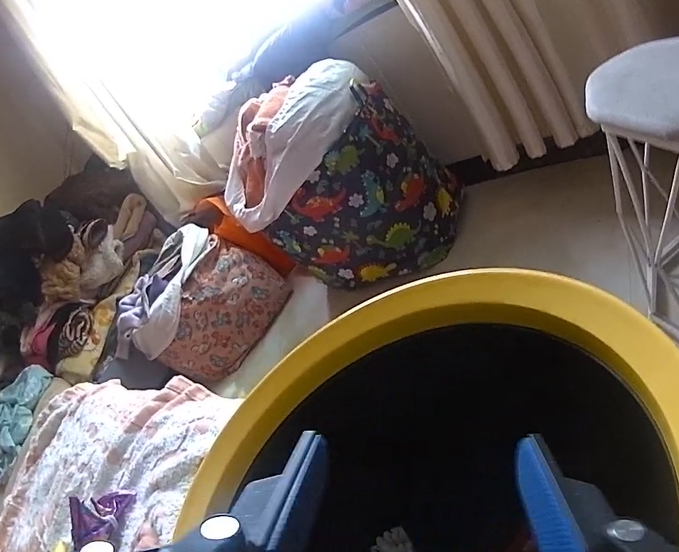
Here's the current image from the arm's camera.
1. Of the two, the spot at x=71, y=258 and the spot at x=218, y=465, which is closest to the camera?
The spot at x=218, y=465
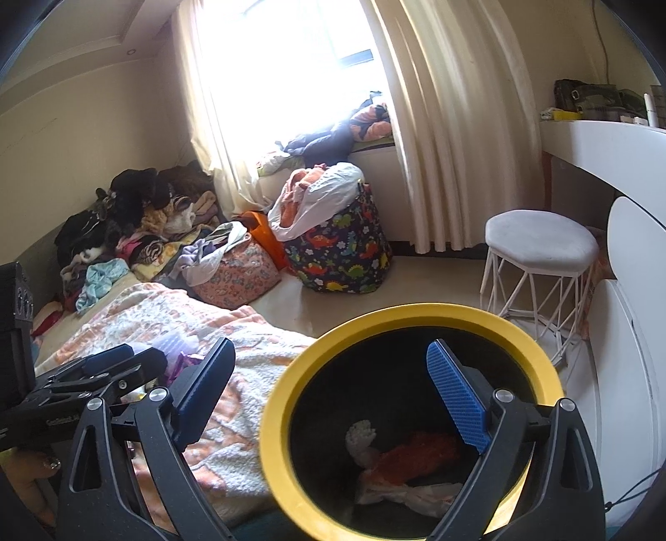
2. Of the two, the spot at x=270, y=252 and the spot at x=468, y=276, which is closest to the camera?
The spot at x=468, y=276
